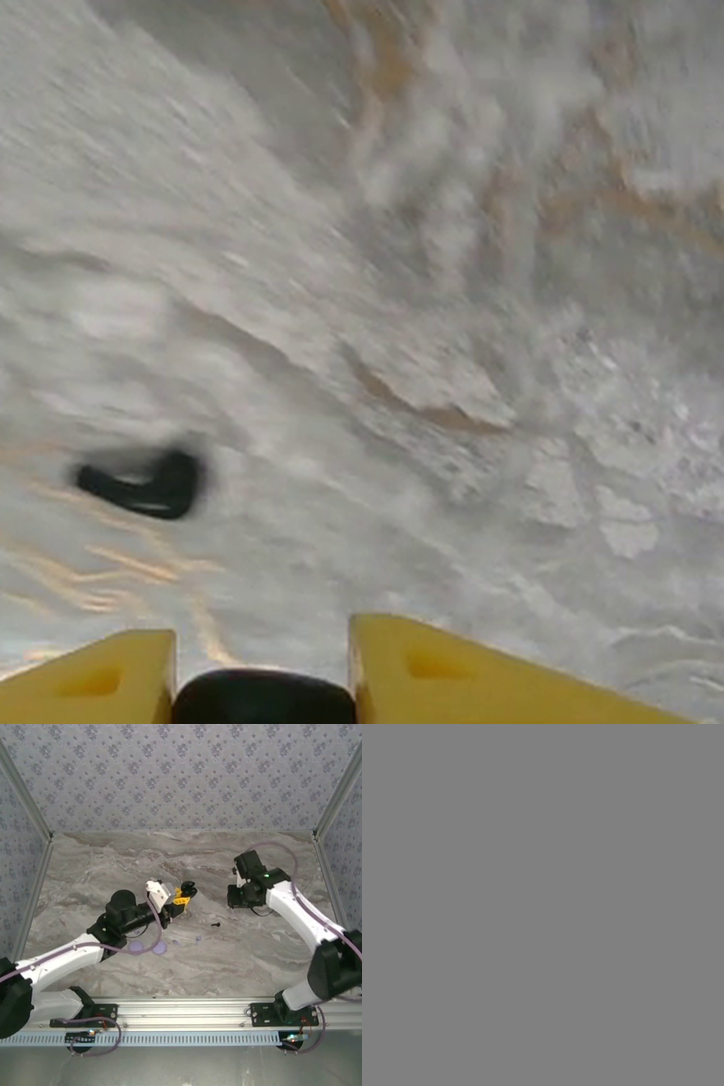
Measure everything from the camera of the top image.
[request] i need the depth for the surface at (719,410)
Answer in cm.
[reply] 22.7 centimetres
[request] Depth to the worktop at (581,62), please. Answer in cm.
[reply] 22.0 centimetres
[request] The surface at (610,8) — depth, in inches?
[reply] 8.6 inches
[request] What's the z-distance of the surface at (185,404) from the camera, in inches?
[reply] 9.2 inches
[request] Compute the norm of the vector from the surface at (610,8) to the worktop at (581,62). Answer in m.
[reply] 0.013 metres
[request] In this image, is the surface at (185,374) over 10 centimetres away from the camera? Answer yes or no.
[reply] yes
